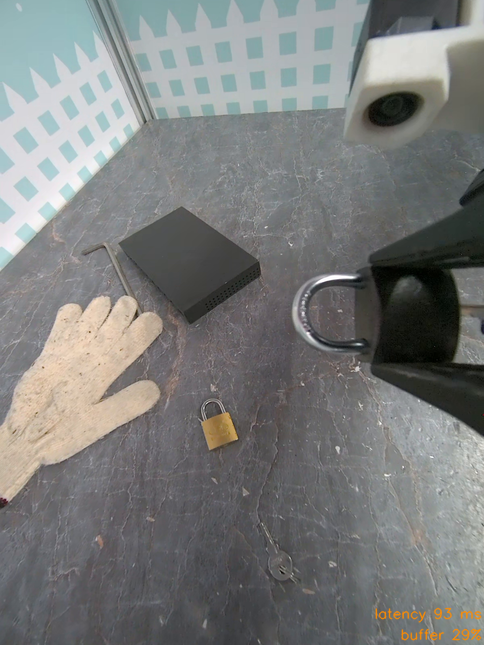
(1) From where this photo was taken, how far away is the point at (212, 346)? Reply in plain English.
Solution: The z-distance from the camera to the point at (212, 346) is 28.5 centimetres.
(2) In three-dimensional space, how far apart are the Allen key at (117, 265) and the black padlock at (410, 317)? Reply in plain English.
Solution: From the Allen key at (117, 265) to the black padlock at (410, 317) it is 36.3 centimetres.
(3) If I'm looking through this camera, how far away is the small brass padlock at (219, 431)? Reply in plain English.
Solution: From the viewpoint of this photo, the small brass padlock at (219, 431) is 22.9 centimetres away.
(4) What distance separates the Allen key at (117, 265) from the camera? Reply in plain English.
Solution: The camera is separated from the Allen key at (117, 265) by 36.8 centimetres.
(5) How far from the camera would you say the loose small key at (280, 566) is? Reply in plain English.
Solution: Along the camera's viewing axis, the loose small key at (280, 566) is 18.7 centimetres out.
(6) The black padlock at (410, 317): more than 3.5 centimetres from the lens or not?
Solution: Yes.
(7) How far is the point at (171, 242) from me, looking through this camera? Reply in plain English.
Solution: The estimated depth of the point at (171, 242) from the camera is 34.3 centimetres.
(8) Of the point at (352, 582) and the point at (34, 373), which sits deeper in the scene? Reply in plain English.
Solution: In terms of distance to the camera, between the point at (352, 582) and the point at (34, 373) the larger belongs to the point at (34, 373).
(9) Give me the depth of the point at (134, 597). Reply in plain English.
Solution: The point at (134, 597) has a depth from the camera of 19.0 centimetres.
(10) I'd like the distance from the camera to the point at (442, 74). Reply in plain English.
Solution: The range from the camera to the point at (442, 74) is 9.9 centimetres.
